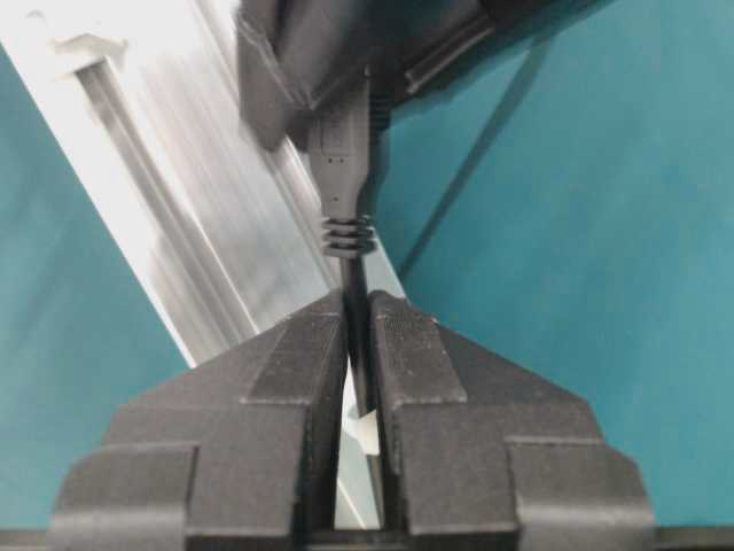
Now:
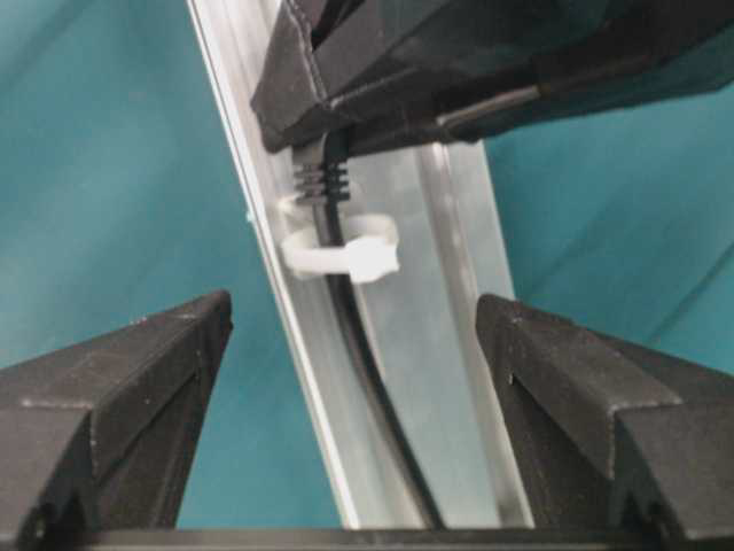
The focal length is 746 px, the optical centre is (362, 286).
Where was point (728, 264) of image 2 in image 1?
[548, 43]
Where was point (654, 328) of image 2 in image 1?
[486, 122]
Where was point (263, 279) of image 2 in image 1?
[42, 124]
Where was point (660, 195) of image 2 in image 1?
out of view
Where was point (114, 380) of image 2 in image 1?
on the gripper
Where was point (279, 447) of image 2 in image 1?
[107, 305]
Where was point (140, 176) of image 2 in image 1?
out of view
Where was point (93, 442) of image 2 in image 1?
on the gripper
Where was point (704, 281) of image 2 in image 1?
[527, 65]
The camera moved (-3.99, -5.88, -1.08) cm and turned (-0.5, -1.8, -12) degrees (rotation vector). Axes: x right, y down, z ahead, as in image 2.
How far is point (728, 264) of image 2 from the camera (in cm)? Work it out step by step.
In image 1: (548, 43)
Lens distortion: small
Without the rotation = (548, 43) rotated by (0.5, 1.8, 12) degrees = (621, 81)
Parallax in y = 81 - 264 = -183 px
Pixels from centre = 81 - 286 = -205 px
Depth = (focal length * move down - pixels from centre * move ahead) / parallax = (746 * (-5.88) - (-205) * (-1.08)) / (-183) = (-4386.48 - 221.4) / (-183) = -4607.88 / (-183) = 25.2 cm
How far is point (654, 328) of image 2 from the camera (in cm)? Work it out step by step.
In image 1: (486, 122)
Lens distortion: small
Without the rotation = (486, 122) rotated by (0.5, 1.8, 12) degrees = (543, 146)
Parallax in y = 146 - 328 = -182 px
Pixels from centre = 146 - 286 = -140 px
Depth = (focal length * move down - pixels from centre * move ahead) / parallax = (746 * (-5.88) - (-140) * (-1.08)) / (-182) = (-4386.48 - 151.2) / (-182) = -4537.68 / (-182) = 24.9 cm
